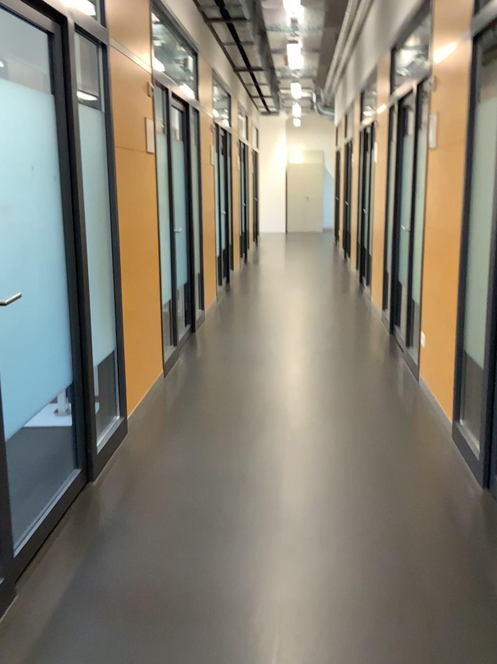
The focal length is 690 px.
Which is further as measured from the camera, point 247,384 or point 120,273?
point 247,384

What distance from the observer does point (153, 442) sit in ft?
12.5

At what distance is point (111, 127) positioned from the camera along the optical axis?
3680 mm

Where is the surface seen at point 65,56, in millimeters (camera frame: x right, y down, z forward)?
(-779, -1176, 2932)

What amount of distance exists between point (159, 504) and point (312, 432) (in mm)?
1126

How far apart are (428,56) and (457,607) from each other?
3350 mm

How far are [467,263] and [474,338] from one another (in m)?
0.39

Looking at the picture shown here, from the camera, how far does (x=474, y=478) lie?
10.9 ft

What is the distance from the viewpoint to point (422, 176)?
4452mm

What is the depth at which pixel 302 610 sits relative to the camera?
2.31m

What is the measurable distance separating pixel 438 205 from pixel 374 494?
1.85 meters

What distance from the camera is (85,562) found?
2.62 meters

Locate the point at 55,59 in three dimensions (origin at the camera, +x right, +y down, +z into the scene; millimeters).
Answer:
(-813, -1151, 2904)

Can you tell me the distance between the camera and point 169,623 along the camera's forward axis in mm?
2244

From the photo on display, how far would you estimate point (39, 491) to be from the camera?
2755 millimetres

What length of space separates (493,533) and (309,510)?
2.47ft

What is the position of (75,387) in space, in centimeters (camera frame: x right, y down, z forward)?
(-78, 25, 314)

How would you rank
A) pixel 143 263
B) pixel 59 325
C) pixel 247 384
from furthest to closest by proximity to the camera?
pixel 247 384
pixel 143 263
pixel 59 325

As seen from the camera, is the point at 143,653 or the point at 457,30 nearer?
the point at 143,653

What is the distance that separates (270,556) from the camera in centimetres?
264

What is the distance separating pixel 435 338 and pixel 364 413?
24.5 inches

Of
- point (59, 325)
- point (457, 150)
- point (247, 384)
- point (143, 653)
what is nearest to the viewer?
point (143, 653)

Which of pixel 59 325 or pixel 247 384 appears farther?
pixel 247 384
